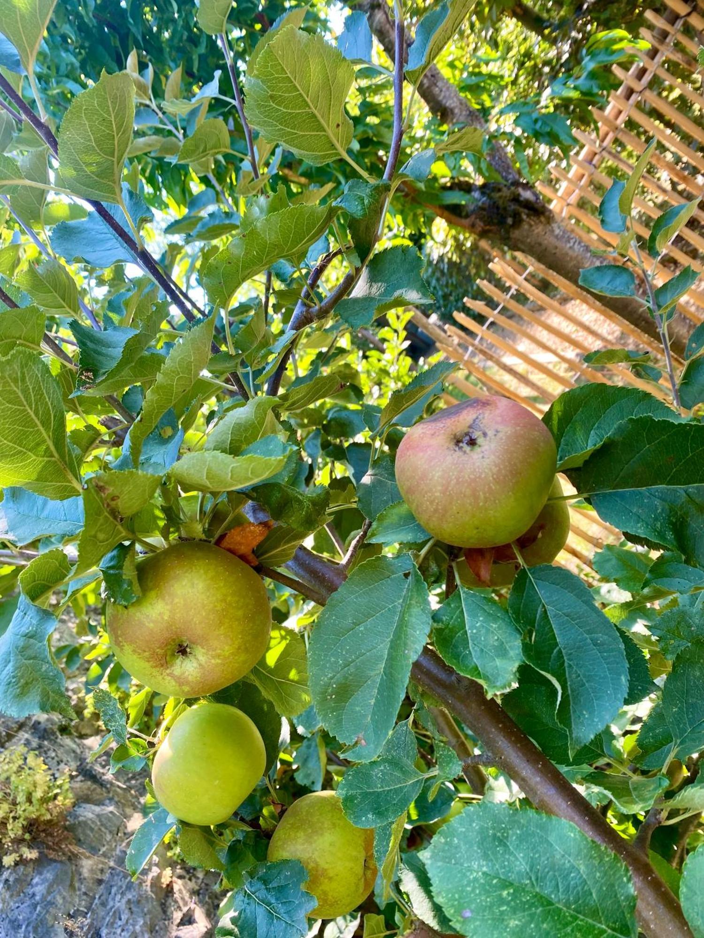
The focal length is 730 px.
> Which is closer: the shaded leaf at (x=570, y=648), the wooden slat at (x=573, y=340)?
the shaded leaf
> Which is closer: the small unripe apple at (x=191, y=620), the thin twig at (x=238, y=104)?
the small unripe apple
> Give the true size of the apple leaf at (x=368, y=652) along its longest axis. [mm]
83 mm
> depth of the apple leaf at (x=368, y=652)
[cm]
30.2 cm
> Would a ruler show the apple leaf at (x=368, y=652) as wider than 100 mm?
no
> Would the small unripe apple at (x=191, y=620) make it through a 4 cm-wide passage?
no
